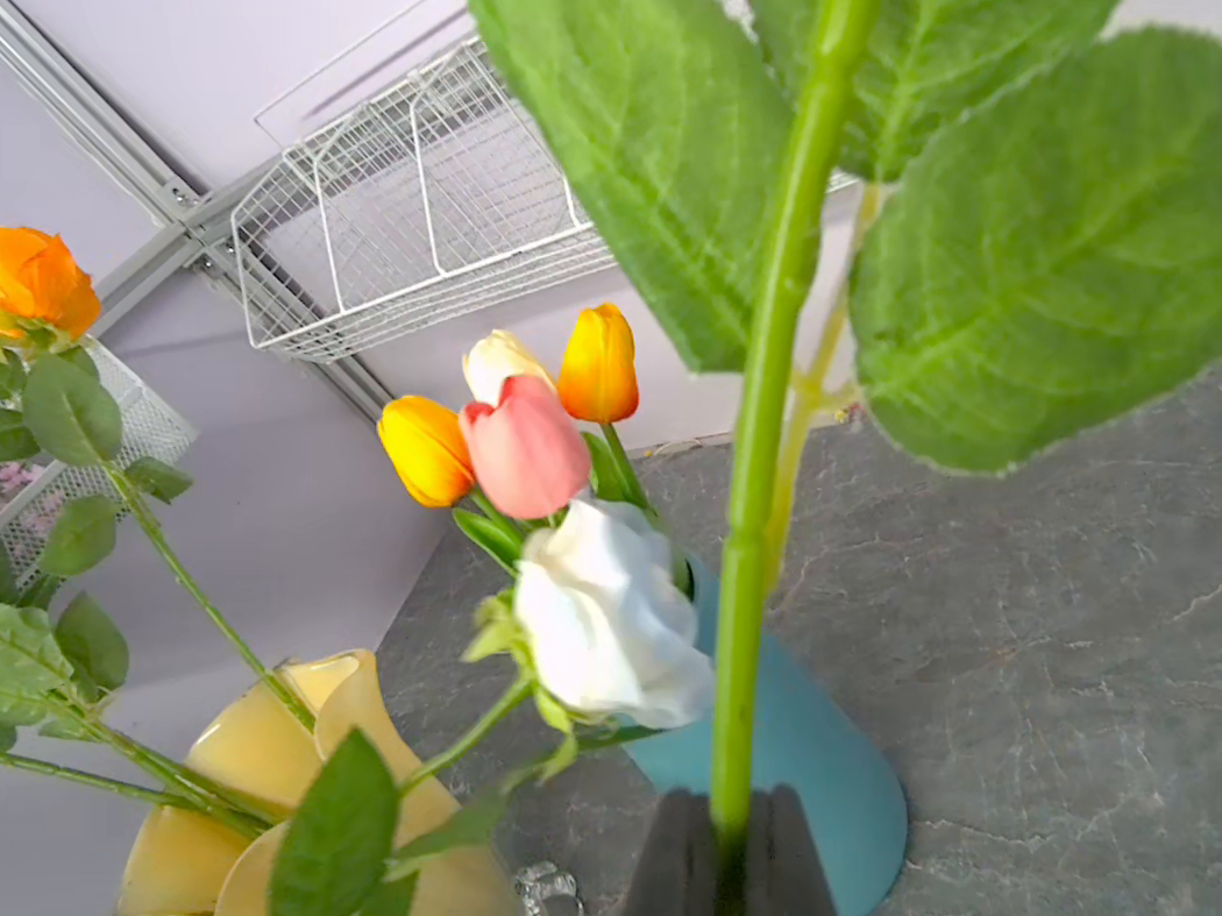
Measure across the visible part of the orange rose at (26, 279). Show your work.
Physical size: about 4.7 cm
Opposite edges: (26, 319), (27, 229)
Size in pixels = sqrt((27 - 26)^2 + (319 - 229)^2) = 90 px
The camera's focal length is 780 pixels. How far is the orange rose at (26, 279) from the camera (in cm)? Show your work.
Distance from the camera = focal length * physical size / size in pixels = 780 * 4.7 / 90 = 40.7 cm
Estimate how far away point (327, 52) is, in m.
0.60
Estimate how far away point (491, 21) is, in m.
0.08
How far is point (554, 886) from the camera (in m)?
0.51
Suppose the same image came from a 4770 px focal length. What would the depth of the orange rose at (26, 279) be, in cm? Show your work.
Distance from the camera = focal length * physical size / size in pixels = 4770 * 4.7 / 90 = 249.1 cm
